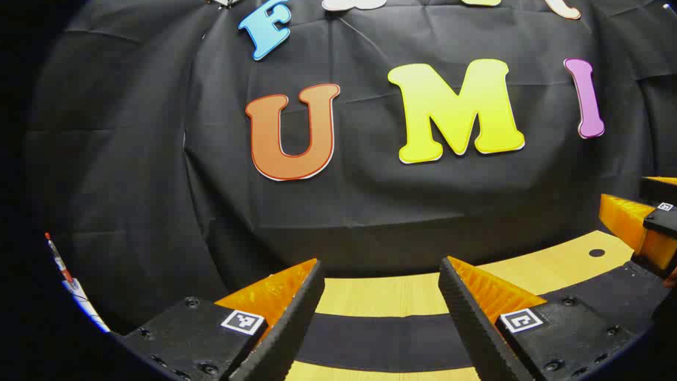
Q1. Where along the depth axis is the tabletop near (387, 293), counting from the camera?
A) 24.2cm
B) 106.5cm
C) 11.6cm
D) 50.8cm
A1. D) 50.8cm

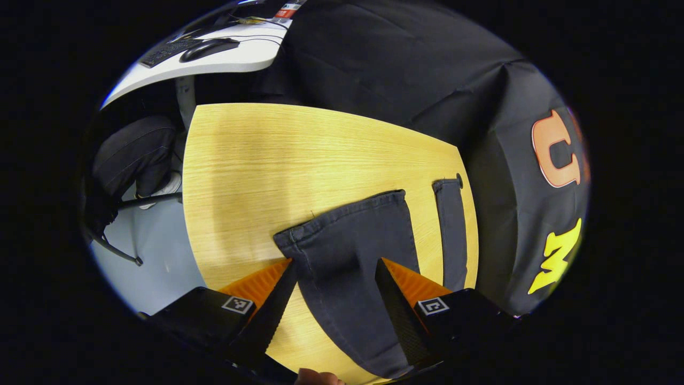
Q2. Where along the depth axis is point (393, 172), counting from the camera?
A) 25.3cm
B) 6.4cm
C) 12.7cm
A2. A) 25.3cm

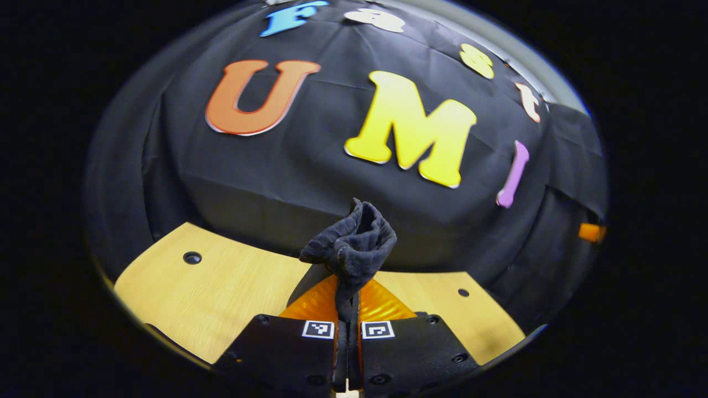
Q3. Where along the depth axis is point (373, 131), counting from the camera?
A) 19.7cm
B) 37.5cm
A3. B) 37.5cm

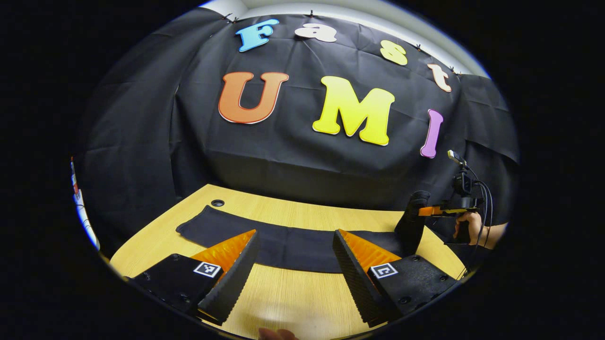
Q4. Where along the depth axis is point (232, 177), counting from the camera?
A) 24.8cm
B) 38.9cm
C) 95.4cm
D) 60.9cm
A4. D) 60.9cm

